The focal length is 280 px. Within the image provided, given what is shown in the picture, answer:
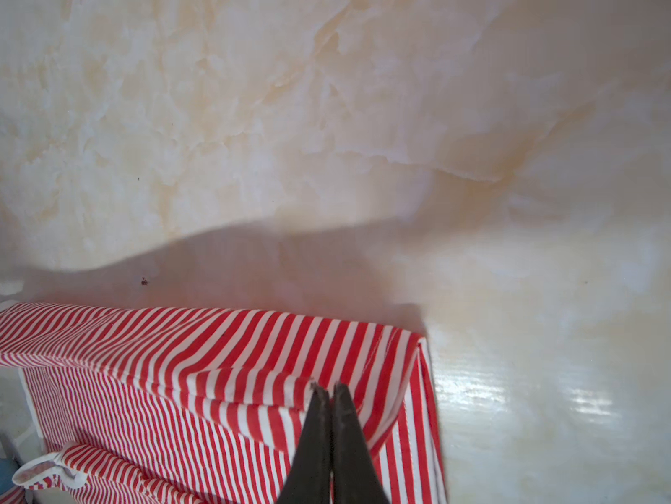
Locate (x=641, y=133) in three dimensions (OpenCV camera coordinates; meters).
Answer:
(0.104, -0.038, 0.095)

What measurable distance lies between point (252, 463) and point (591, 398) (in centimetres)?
20.5

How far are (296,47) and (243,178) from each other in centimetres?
7.1

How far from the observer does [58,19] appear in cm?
20.5

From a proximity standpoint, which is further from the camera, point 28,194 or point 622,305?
point 28,194

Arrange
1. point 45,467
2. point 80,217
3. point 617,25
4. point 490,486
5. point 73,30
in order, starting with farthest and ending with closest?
point 45,467
point 80,217
point 73,30
point 490,486
point 617,25

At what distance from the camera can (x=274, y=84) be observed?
145mm

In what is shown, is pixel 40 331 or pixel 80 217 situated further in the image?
pixel 40 331

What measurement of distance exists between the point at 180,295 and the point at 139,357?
4.5cm

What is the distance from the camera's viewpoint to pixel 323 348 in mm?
150

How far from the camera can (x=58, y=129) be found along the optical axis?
234 millimetres

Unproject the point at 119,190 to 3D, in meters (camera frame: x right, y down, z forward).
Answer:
(-0.169, -0.045, 0.217)

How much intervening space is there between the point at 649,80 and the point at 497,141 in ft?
0.147

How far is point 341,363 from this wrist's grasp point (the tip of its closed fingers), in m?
0.045

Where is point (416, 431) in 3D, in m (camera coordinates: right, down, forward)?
(0.042, 0.087, 0.151)

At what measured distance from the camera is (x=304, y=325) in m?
0.165

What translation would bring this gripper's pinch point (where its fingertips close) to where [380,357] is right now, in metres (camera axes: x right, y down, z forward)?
(0.023, 0.000, 0.041)

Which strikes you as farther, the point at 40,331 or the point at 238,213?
the point at 40,331

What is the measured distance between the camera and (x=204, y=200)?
0.183m

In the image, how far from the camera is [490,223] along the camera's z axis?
0.119m

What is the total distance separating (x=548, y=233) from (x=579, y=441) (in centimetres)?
8.5

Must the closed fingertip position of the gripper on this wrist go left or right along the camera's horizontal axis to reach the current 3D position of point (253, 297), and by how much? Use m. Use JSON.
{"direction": "left", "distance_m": 0.051}

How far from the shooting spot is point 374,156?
5.21 inches

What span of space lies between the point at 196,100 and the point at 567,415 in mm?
242

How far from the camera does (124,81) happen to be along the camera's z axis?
0.624 ft

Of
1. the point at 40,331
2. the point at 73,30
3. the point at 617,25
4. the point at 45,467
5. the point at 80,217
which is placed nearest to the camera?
the point at 617,25

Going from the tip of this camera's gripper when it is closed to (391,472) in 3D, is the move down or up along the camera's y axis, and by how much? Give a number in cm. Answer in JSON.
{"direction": "down", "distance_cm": 6.6}
